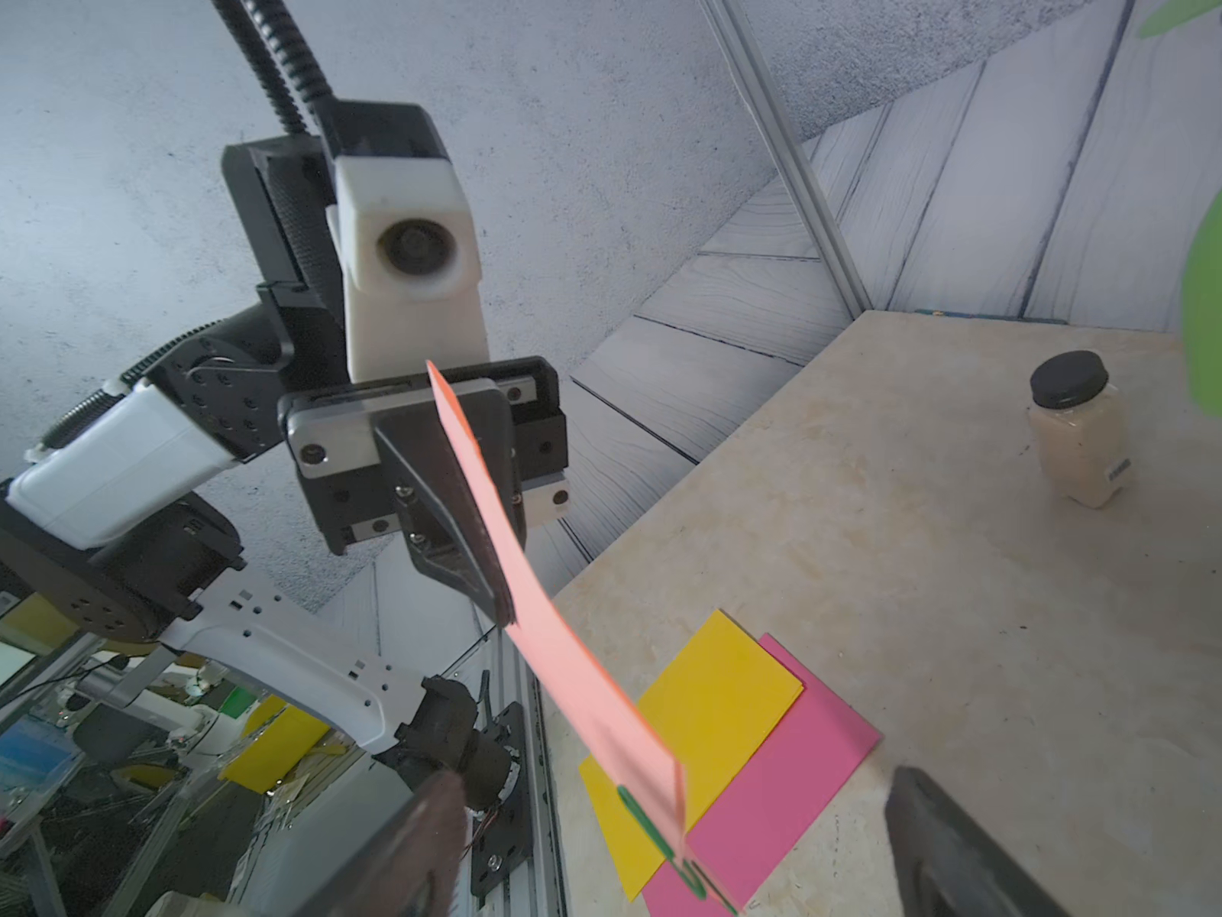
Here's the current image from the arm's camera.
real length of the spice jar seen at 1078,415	109 millimeters
